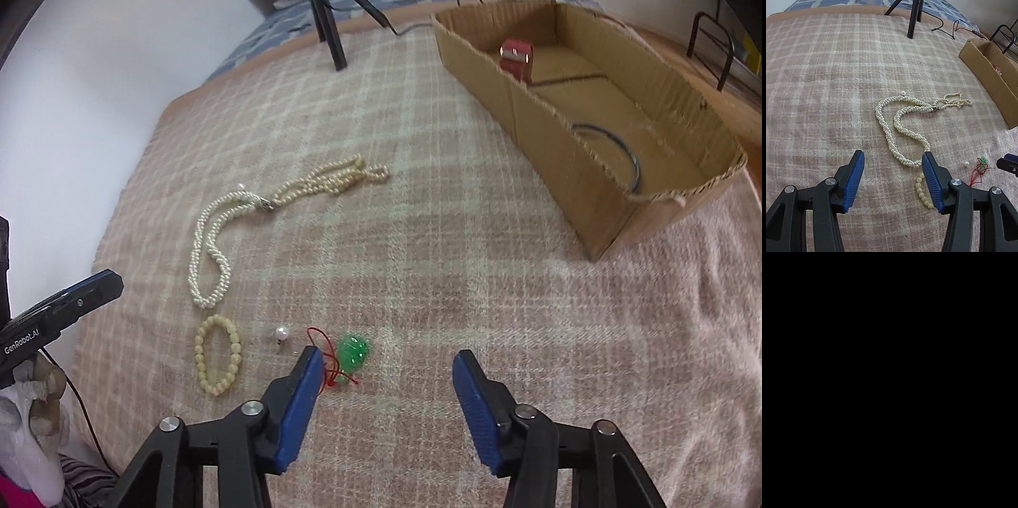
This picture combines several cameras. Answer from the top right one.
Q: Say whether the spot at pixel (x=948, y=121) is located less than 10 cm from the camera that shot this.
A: no
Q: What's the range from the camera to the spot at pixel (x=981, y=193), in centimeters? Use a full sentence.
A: The distance from the camera to the spot at pixel (x=981, y=193) is 6.5 cm.
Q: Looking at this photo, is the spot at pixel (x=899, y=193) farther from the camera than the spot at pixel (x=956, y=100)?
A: no
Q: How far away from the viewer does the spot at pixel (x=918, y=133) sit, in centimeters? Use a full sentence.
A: The estimated depth of the spot at pixel (x=918, y=133) from the camera is 21.4 cm.
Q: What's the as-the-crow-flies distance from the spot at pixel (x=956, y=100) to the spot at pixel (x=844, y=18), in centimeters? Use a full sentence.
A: The segment joining the spot at pixel (x=956, y=100) and the spot at pixel (x=844, y=18) has a length of 36.6 cm.
